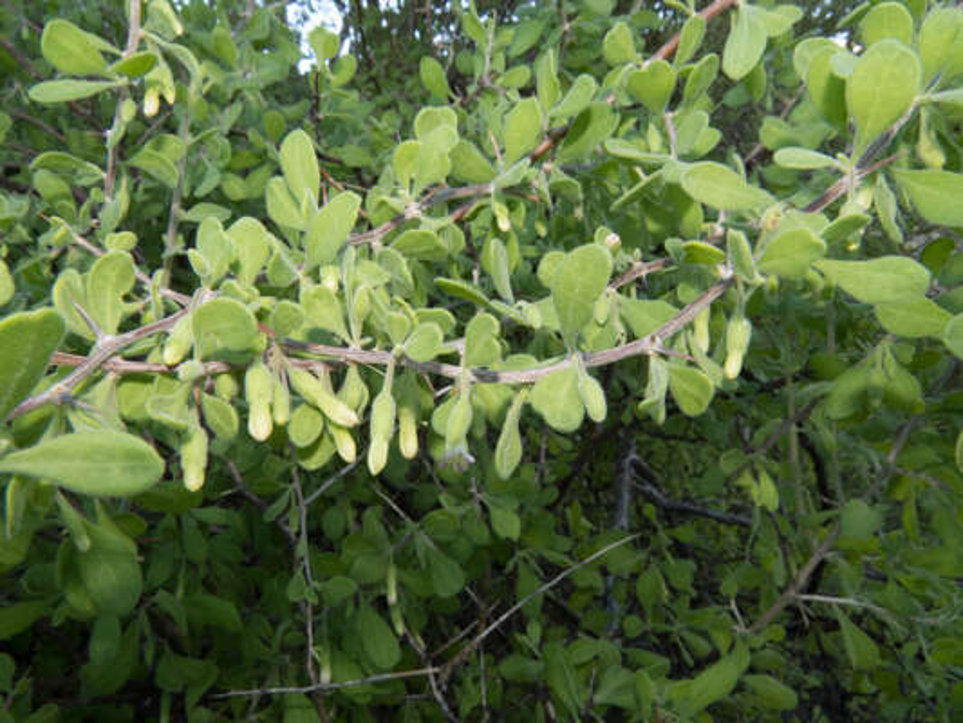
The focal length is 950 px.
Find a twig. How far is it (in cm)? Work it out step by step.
Location: (526, 375)
Endpoints: (288, 349), (721, 295)
Apparent span = sqrt((721 - 288)^2 + (349 - 295)^2) = 436 px
True span ≈ 8.9 cm
Depth = focal length * true span / apparent span = 950 * 8.9 / 436 = 19.4 cm
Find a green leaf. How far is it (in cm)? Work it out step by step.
Location: (880, 89)
Endpoints: (855, 154), (900, 44)
Apparent span = sqrt((900 - 855)^2 + (154 - 44)^2) = 119 px
True span ≈ 2.2 cm
Depth = focal length * true span / apparent span = 950 * 2.2 / 119 = 17.6 cm
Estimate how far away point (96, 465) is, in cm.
14.3
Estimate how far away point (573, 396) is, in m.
0.18
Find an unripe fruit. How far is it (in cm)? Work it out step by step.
Location: (259, 400)
Endpoints: (257, 362), (261, 440)
Apparent span = sqrt((261 - 257)^2 + (440 - 362)^2) = 78 px
True span ≈ 1.5 cm
Depth = focal length * true span / apparent span = 950 * 1.5 / 78 = 18.3 cm
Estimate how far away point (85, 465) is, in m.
0.14
